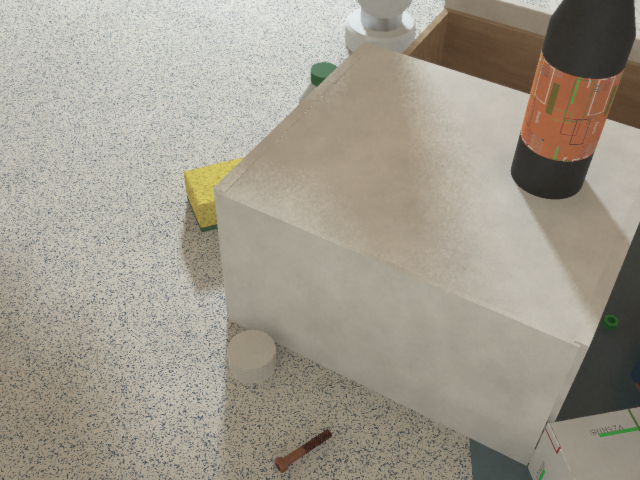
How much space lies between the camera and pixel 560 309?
0.531 meters

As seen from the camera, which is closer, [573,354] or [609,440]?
[573,354]

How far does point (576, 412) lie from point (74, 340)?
18.21 inches

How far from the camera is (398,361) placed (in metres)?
0.627

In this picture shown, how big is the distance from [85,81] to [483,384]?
688 mm

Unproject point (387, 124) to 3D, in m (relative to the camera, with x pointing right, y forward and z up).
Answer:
(0.061, 0.678, 0.104)

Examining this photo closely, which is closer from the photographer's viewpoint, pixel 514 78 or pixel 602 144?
pixel 602 144

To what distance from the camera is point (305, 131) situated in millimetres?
668

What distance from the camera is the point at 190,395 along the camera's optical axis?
669 mm

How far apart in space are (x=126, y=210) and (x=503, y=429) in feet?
1.524

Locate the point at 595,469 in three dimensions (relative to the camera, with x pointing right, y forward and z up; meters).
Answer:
(0.200, 0.548, -0.167)

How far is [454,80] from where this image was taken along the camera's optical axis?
0.729 meters

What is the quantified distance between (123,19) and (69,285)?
20.60 inches

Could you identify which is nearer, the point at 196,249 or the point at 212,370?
the point at 212,370

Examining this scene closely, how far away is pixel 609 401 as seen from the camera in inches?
26.45

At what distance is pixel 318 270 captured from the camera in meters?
0.605

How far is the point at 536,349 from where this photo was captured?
53.2 centimetres
